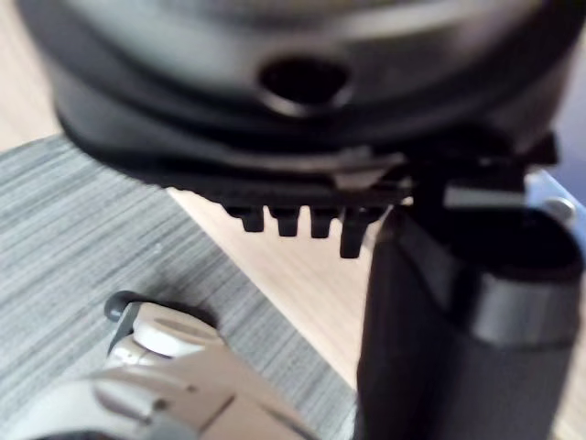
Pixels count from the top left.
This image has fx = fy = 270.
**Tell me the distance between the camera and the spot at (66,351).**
0.464 m

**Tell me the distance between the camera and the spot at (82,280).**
0.500 m

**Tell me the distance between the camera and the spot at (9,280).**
0.472 m

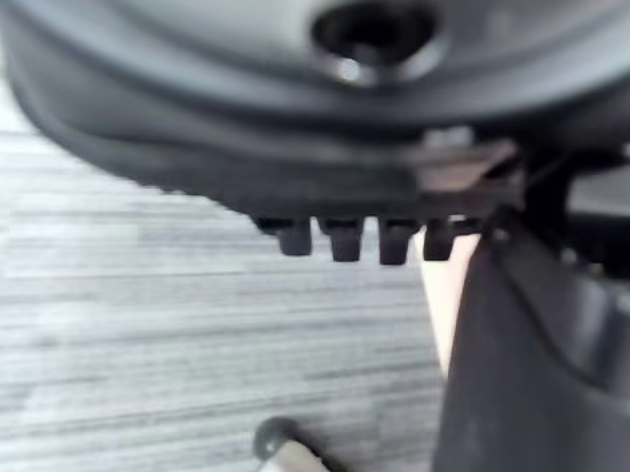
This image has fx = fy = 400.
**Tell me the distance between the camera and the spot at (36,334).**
0.533 m

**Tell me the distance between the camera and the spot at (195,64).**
0.051 m

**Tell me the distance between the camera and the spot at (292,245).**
0.129 m

